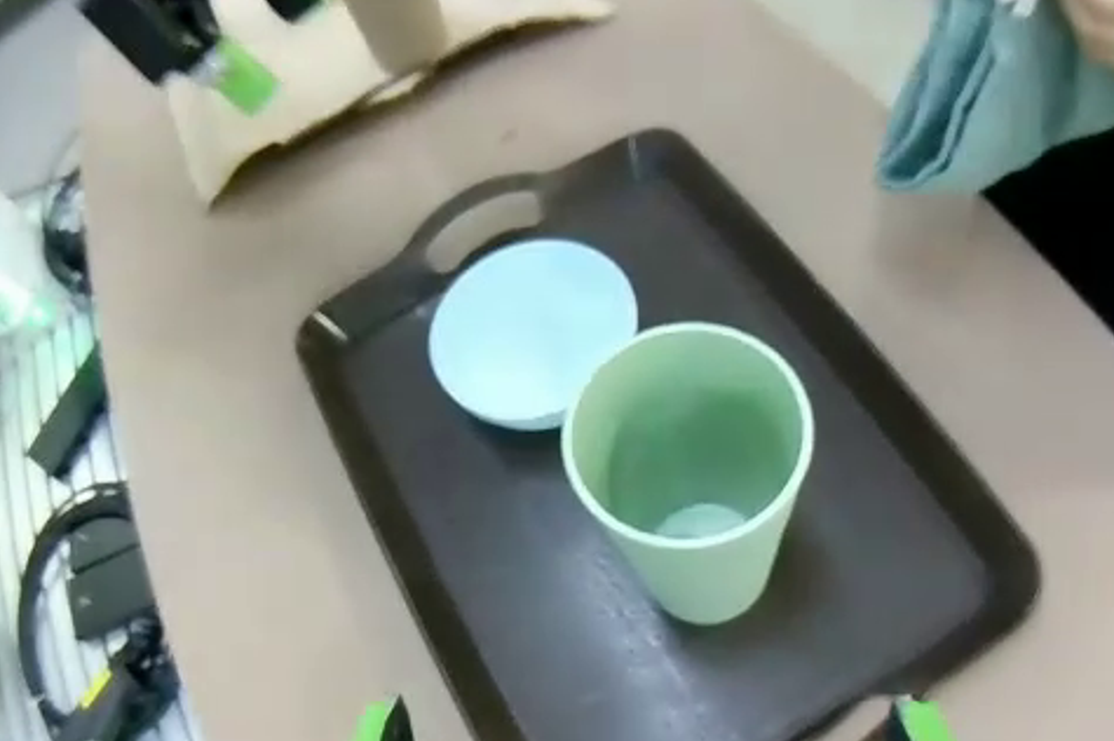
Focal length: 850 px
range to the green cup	380 mm.
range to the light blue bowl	453 mm.
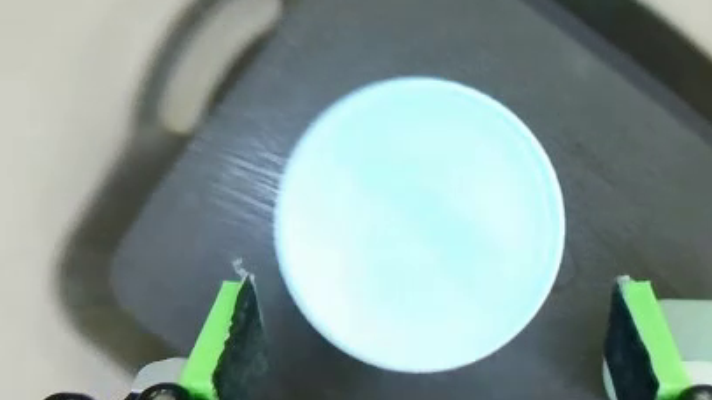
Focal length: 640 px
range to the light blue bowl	244 mm.
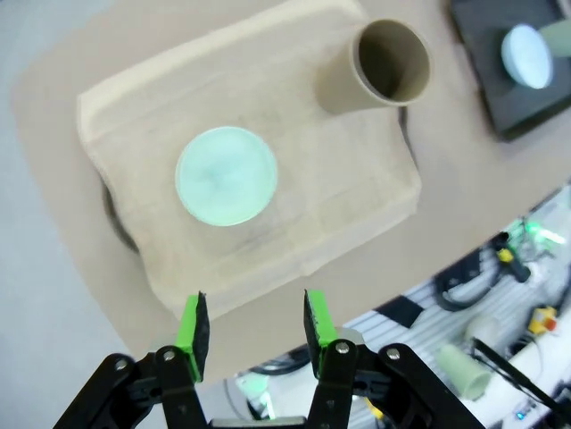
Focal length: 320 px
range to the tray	455 mm.
